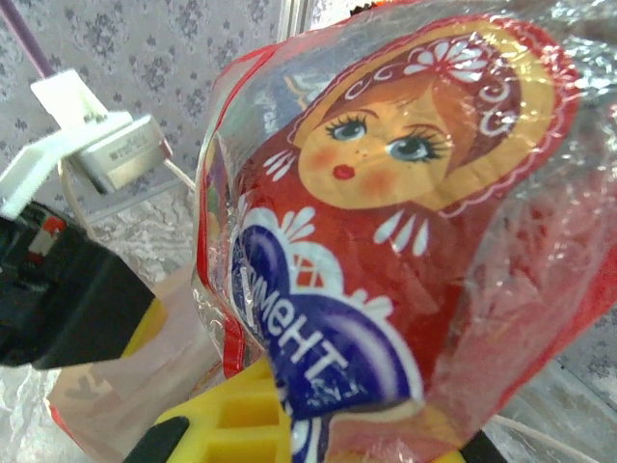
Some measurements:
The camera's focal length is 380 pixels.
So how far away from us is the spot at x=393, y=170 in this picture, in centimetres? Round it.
It's 7 cm away.

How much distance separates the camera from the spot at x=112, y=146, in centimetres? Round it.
Maybe 17 cm.

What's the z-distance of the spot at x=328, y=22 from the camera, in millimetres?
I'd say 580 mm.

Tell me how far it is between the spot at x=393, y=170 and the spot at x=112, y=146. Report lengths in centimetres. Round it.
approx 15 cm

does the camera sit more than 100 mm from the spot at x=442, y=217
No.

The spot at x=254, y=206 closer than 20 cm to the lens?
Yes.

